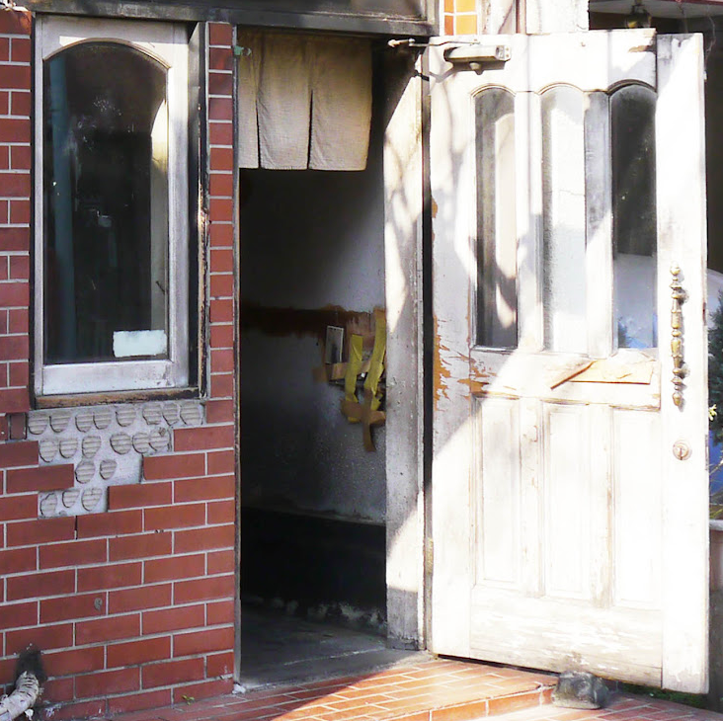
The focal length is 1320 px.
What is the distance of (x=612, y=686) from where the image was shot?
576 cm

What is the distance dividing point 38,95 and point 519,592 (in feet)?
9.25

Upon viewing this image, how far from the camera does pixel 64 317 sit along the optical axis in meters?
5.03

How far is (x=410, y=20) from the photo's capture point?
5.82 m

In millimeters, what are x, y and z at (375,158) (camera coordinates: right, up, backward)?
(68, 962, -6287)

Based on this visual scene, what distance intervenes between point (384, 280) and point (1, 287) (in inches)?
81.3

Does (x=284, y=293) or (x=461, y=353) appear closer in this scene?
(x=461, y=353)

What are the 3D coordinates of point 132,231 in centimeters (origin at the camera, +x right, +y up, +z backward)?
(-90, 51, -519)

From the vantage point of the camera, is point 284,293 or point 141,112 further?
point 284,293

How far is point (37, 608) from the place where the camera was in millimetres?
4893

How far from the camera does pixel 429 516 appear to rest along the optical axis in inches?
235

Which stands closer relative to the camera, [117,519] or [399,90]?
[117,519]

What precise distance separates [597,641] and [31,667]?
2.27 m

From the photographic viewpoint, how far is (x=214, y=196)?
206 inches

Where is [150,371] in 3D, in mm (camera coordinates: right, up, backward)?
(-833, -45, -5218)

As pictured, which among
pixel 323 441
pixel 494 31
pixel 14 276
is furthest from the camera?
pixel 323 441

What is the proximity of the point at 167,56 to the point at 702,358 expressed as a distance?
2.41 metres

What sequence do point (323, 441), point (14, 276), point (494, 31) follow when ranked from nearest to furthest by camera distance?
point (14, 276)
point (494, 31)
point (323, 441)

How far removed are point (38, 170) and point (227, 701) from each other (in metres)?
2.22

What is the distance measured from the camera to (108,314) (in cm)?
515

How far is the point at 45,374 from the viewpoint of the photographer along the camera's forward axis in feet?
16.3

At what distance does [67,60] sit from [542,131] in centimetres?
195

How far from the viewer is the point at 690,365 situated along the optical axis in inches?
204
